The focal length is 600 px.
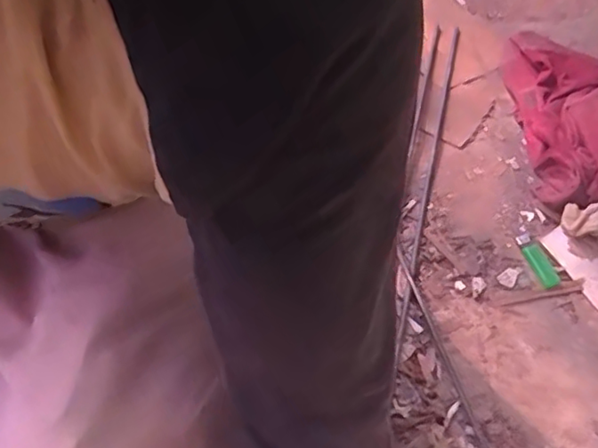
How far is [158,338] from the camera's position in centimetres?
36.1

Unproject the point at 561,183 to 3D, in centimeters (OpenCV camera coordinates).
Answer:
(36.0, -5.6, 81.8)

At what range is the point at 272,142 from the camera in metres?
0.19

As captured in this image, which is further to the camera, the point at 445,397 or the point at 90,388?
the point at 445,397

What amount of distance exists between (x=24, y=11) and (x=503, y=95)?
2.859ft

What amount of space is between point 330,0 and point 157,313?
0.816 ft

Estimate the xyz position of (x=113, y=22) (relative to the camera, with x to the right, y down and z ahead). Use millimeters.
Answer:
(-57, -61, 182)

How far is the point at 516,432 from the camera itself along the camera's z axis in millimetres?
659

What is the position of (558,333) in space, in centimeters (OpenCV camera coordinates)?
(31.8, 13.5, 73.1)

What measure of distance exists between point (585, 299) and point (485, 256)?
0.13 meters

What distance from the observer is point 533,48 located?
3.198 feet

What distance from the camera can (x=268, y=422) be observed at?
0.33 m

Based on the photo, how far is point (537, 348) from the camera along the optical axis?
2.351 ft

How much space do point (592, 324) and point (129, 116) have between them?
69.2cm

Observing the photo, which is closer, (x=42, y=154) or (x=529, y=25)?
(x=42, y=154)

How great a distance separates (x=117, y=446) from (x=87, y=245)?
0.413ft

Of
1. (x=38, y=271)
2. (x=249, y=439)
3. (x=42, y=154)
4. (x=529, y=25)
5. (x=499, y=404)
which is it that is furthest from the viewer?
(x=529, y=25)

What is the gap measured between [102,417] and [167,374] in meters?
0.04

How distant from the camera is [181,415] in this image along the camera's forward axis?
354 millimetres

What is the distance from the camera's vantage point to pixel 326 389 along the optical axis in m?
0.31

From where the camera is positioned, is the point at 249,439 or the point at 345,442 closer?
the point at 345,442

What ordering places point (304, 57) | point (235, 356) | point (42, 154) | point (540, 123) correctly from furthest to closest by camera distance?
point (540, 123)
point (235, 356)
point (42, 154)
point (304, 57)

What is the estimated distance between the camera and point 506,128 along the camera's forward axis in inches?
35.67
